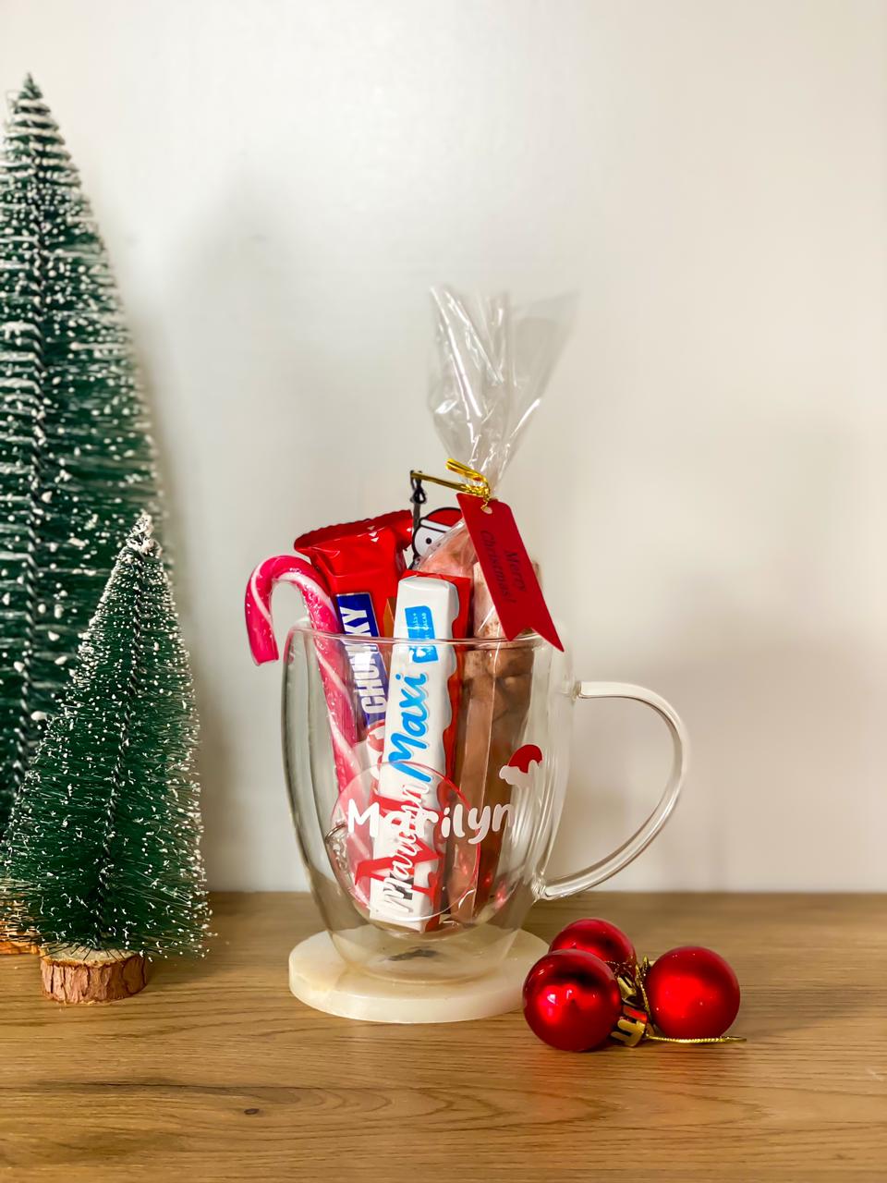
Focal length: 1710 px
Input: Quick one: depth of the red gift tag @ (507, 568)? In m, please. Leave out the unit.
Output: 0.561
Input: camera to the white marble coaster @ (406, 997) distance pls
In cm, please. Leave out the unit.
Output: 57.4
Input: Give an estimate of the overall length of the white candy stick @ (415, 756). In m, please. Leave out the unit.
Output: 0.114
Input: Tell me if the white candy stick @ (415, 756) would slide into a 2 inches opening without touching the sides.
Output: Yes
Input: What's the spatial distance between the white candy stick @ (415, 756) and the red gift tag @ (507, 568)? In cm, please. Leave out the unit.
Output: 6.9
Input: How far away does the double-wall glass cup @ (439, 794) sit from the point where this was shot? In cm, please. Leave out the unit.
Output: 56.4
